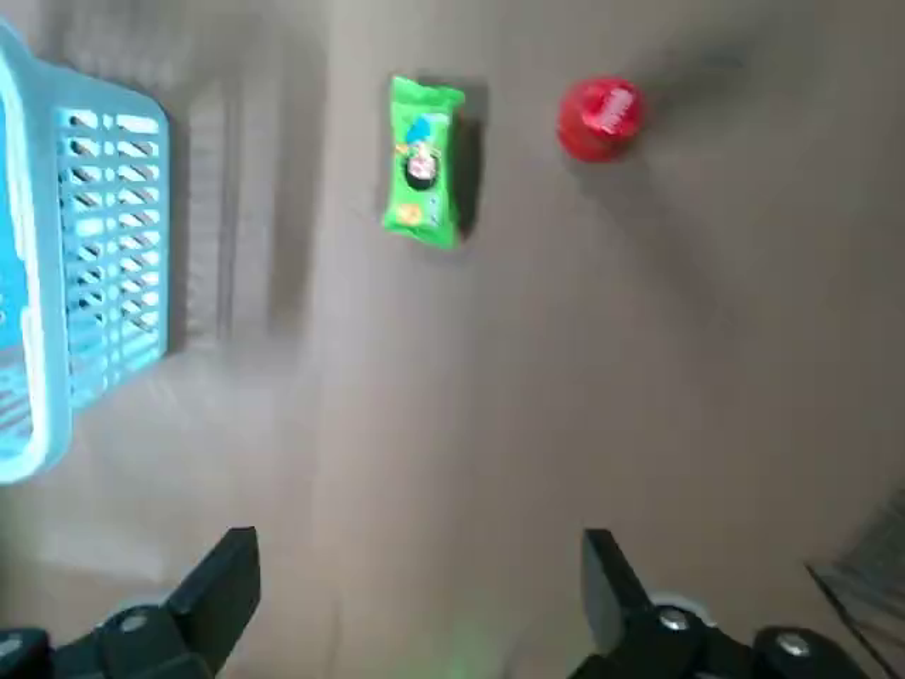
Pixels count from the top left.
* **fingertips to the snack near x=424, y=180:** 33.6 centimetres
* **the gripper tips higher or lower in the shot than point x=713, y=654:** higher
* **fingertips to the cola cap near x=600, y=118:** 21.7 centimetres
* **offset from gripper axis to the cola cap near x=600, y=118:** right 8.0 centimetres and up 15.1 centimetres
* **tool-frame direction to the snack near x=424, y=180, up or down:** up
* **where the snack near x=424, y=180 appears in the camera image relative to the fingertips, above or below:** above
